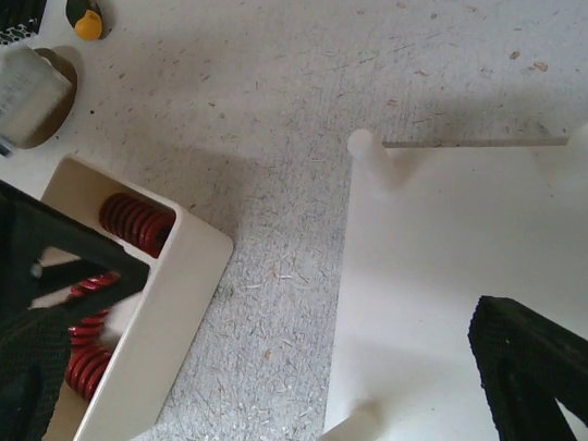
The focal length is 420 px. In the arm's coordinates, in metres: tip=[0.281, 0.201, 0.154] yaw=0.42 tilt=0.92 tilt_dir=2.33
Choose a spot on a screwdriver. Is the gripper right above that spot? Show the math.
Screwdriver: pixel (84, 16)
Spot straight below the gripper: (373, 335)
Offset right in the picture ≈ -0.228 m
Offset up in the picture ≈ 0.273 m
Picture right, in the arm's axes = (cos(yaw), sin(yaw)) = (cos(0.42), sin(0.42)) = (0.913, 0.408)
Picture up, in the arm's axes = (-sin(yaw), cos(yaw)) = (-0.408, 0.913)
Move = offset right · picture right + offset up · picture up = -0.228 · (0.913, 0.408) + 0.273 · (-0.408, 0.913) = (-0.320, 0.156) m
New position = tip + move = (0.281, 0.201) + (-0.320, 0.156) = (-0.039, 0.357) m
Length of the move = √((-0.320)² + 0.156²) = 0.356 m
Lined up (within 0.02 m)? 0.356 ≥ 0.02, so no
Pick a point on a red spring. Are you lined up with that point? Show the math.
Red spring: pixel (87, 367)
Spot straight below the gripper: (373, 335)
Offset right in the picture ≈ -0.166 m
Offset up in the picture ≈ -0.017 m
Picture right, in the arm's axes = (cos(yaw), sin(yaw)) = (cos(0.42), sin(0.42)) = (0.913, 0.408)
Picture up, in the arm's axes = (-sin(yaw), cos(yaw)) = (-0.408, 0.913)
Move = offset right · picture right + offset up · picture up = -0.166 · (0.913, 0.408) + (-0.017) · (-0.408, 0.913) = (-0.145, -0.083) m
New position = tip + move = (0.281, 0.201) + (-0.145, -0.083) = (0.136, 0.118) m
Length of the move = √((-0.145)² + (-0.083)²) = 0.167 m
Lined up (within 0.02 m)? 0.167 ≥ 0.02, so no
